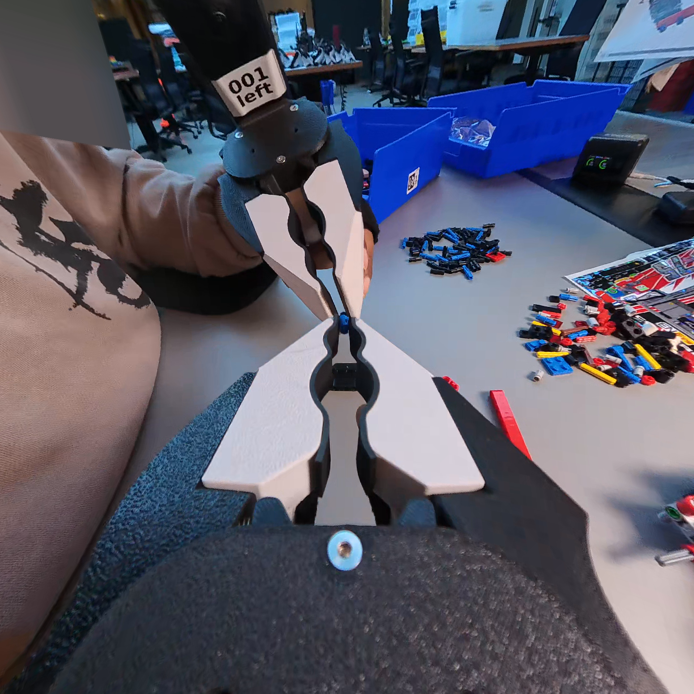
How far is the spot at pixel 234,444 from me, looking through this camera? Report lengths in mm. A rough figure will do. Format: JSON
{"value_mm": 72}
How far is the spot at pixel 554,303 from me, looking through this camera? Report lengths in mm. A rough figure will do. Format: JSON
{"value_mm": 291}
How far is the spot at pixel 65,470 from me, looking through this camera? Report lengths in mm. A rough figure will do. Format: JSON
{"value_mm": 173}
